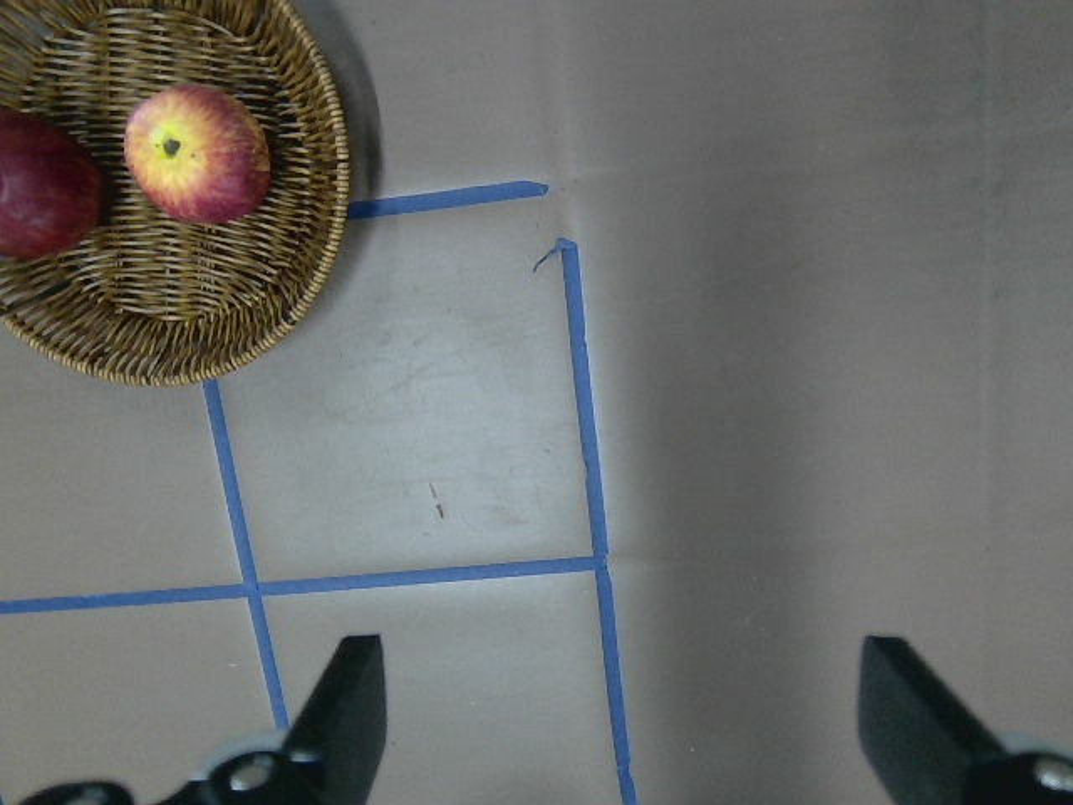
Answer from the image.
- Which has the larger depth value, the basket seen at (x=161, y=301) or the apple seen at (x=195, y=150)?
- the basket
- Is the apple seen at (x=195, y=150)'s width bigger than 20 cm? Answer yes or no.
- no
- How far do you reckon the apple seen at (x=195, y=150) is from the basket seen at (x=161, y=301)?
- 11.6 cm
